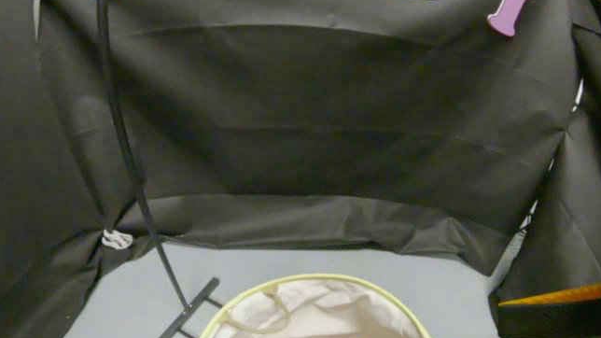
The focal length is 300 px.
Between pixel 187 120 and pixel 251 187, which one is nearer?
pixel 187 120

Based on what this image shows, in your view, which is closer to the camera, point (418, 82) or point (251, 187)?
point (418, 82)

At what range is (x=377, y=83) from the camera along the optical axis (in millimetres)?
727

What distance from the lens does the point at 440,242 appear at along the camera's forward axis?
3.103ft

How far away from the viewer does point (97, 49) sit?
0.629 m

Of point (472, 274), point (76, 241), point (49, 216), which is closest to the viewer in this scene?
point (49, 216)

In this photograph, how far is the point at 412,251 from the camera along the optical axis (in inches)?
38.98

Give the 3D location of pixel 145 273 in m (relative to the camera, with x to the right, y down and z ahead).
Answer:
(-0.564, 0.404, 0.907)

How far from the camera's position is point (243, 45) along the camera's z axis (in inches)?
26.36

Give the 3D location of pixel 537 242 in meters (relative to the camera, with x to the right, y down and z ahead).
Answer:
(0.784, 0.211, 0.724)

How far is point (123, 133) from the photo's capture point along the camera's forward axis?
442 mm

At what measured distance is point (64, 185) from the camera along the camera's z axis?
713 mm

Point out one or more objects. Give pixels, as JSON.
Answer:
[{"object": "white hamper", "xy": [328, 283]}]

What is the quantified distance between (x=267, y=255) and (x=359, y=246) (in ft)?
1.141

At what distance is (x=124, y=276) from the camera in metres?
0.878

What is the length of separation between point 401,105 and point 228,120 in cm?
46.2

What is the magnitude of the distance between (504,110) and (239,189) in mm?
869

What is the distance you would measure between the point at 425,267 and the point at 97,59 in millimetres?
1315
